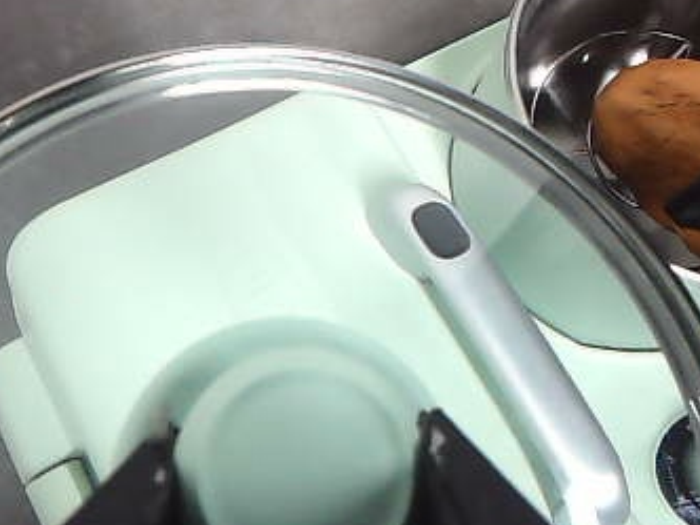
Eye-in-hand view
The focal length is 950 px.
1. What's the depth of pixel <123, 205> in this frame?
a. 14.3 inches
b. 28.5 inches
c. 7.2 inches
a. 14.3 inches
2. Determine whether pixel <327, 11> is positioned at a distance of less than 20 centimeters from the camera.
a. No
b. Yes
a. No
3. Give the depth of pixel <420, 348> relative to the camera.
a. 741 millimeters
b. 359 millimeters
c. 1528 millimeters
b. 359 millimeters
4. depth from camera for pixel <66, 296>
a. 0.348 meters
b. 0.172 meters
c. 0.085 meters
a. 0.348 meters
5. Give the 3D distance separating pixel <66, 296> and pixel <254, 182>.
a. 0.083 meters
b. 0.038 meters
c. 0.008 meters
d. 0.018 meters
a. 0.083 meters
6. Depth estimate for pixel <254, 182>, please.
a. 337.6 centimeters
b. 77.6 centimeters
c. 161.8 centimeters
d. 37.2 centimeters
d. 37.2 centimeters
